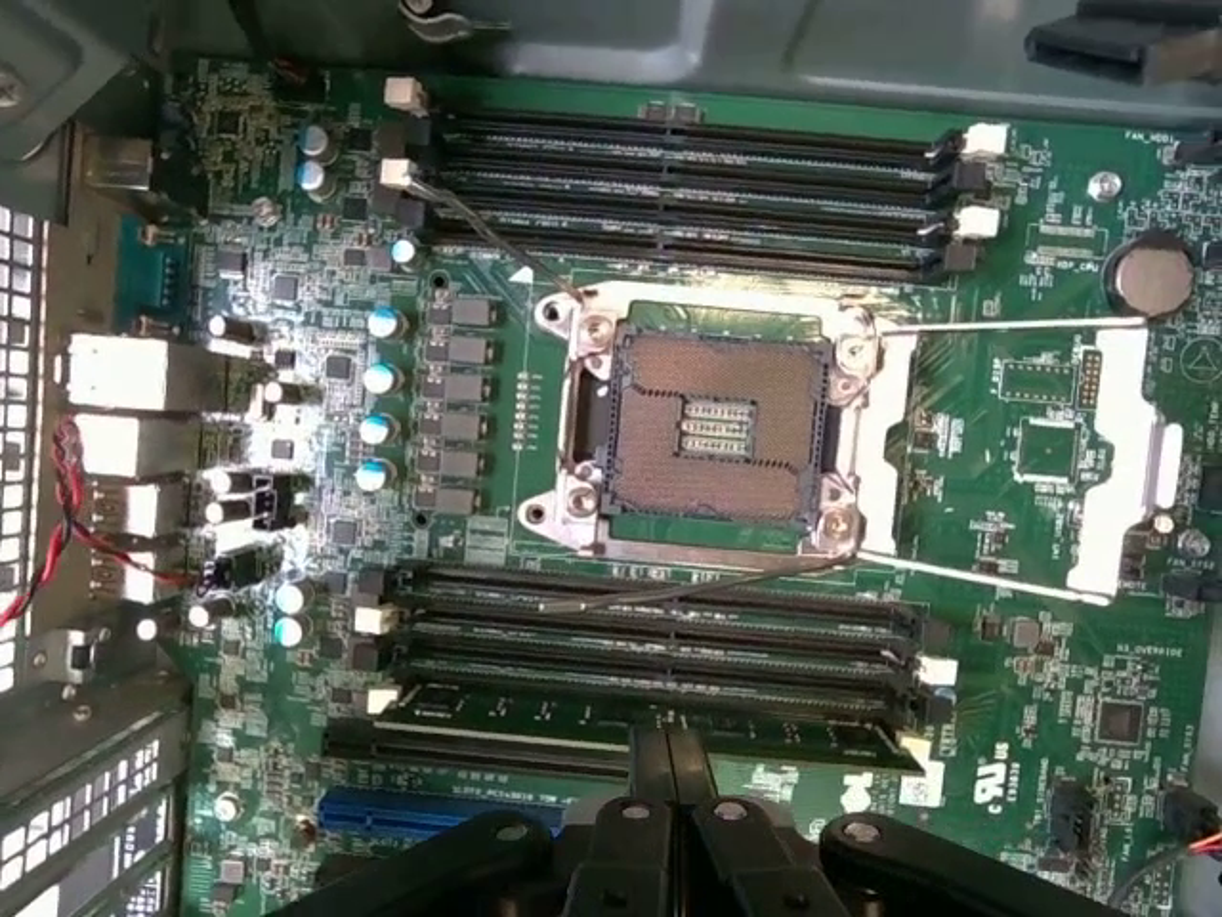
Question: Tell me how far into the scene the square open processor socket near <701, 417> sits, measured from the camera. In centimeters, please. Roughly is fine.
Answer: 21 cm

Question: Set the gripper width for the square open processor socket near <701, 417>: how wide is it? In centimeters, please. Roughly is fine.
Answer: 6 cm

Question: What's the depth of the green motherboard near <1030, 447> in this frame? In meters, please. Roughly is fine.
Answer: 0.21 m

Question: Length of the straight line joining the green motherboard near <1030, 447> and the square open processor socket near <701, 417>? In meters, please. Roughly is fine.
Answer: 0.09 m

